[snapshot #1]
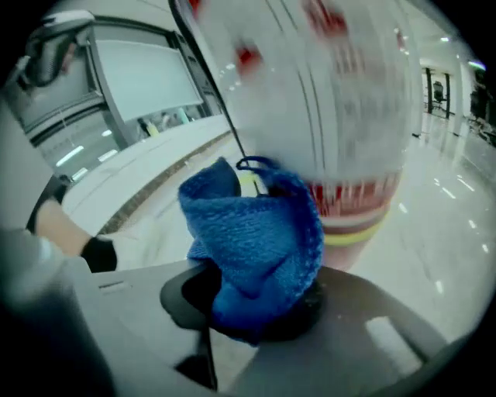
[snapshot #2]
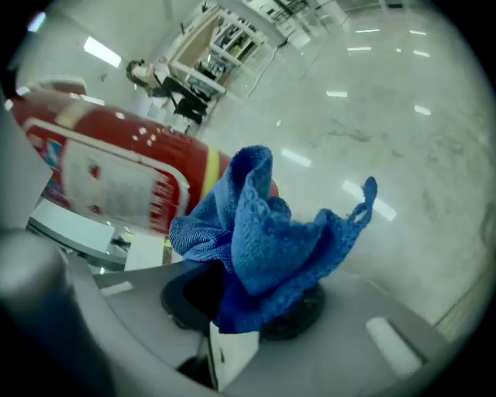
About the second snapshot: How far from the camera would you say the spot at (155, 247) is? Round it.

84 cm.

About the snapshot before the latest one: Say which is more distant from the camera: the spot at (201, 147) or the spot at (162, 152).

The spot at (201, 147).

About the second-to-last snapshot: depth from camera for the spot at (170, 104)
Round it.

119 cm.

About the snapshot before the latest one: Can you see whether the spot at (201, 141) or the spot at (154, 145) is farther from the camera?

The spot at (201, 141).

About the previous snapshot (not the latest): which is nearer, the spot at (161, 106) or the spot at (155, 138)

The spot at (155, 138).

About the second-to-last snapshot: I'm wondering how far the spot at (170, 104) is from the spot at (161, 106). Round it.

17 cm.

